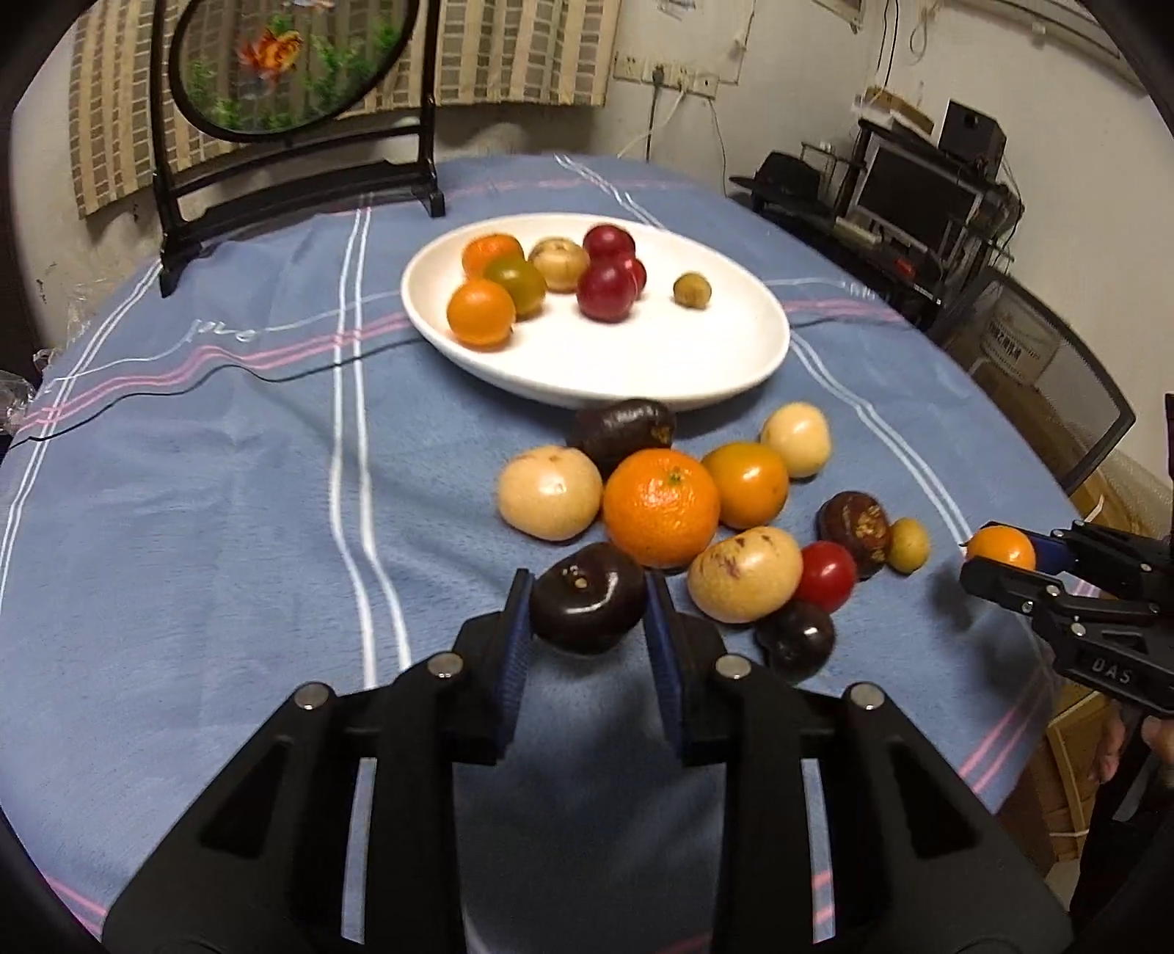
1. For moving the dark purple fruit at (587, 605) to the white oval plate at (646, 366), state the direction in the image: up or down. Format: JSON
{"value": "up"}
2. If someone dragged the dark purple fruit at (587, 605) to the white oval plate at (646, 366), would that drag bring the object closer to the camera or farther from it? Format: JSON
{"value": "farther"}
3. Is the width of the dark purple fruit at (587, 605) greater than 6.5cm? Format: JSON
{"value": false}
